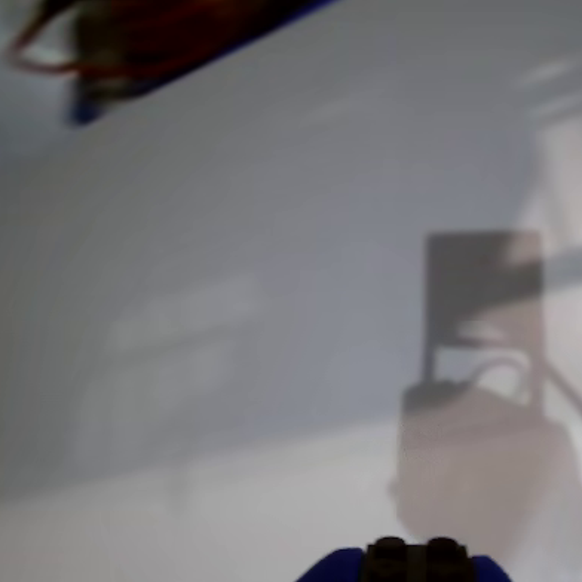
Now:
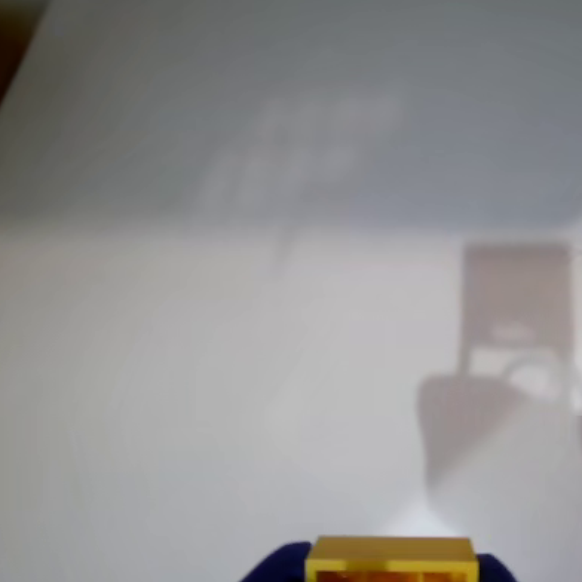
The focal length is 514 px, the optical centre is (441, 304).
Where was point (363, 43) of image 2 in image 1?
[213, 253]
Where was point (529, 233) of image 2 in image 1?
[445, 426]
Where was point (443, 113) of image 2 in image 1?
[315, 310]
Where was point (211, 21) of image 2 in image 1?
[58, 267]
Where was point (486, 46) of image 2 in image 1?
[336, 224]
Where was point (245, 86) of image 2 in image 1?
[110, 332]
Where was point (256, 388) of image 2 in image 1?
out of view
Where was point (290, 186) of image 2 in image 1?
[184, 435]
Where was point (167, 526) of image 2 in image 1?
out of view
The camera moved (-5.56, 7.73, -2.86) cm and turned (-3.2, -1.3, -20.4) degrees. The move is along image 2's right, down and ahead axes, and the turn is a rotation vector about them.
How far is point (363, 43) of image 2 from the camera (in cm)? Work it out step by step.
In image 1: (213, 253)
Lens distortion: small
Without the rotation = (213, 253) rotated by (3.2, 1.3, 20.4) degrees = (261, 150)
Parallax in y = 150 − 43 = 107 px
Pixels from centre = 150 − 304 = -154 px
Depth = (focal length × move down − pixels from centre × move ahead) / parallax = (514 × 7.73 − (-154) × (-2.86)) / 107 = (3973.22 − 440.44) / 107 = 3532.78 / 107 = 33.0 cm
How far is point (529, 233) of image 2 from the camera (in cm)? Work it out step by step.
In image 1: (445, 426)
Lens distortion: small
Without the rotation = (445, 426) rotated by (3.2, 1.3, 20.4) degrees = (419, 392)
Parallax in y = 392 − 233 = 159 px
Pixels from centre = 392 − 304 = 88 px
Depth = (focal length × move down − pixels from centre × move ahead) / parallax = (514 × 7.73 − 88 × (-2.86)) / 159 = (3973.22 − (-251.68)) / 159 = 4224.9 / 159 = 26.6 cm
